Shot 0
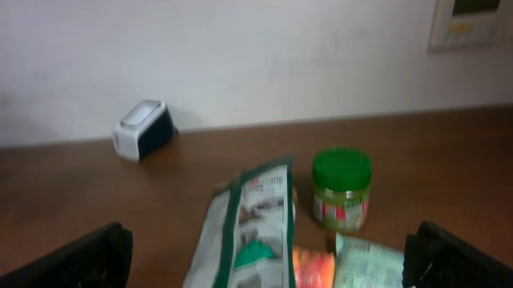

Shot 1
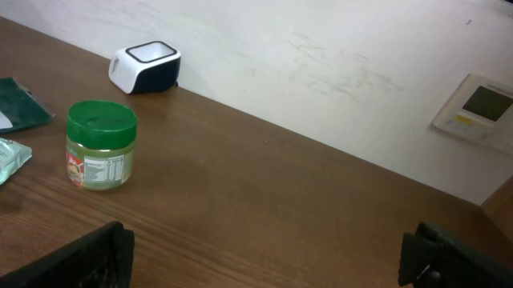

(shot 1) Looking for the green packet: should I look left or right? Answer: Left.
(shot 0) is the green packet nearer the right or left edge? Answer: Right.
